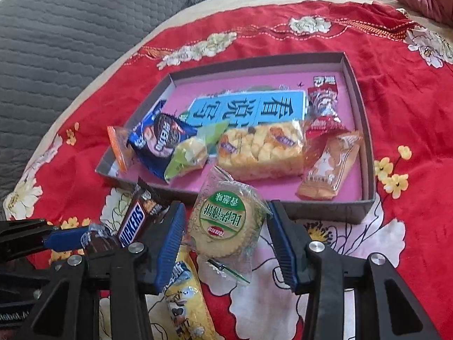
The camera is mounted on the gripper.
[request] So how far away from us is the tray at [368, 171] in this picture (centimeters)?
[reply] 14.4
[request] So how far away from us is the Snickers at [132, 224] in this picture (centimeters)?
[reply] 18.7
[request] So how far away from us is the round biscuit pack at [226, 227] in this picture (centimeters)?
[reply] 10.4
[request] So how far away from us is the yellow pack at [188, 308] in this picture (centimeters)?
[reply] 11.9
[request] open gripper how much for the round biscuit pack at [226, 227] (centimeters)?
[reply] 3.9
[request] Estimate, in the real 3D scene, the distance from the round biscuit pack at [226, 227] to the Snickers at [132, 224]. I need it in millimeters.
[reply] 128
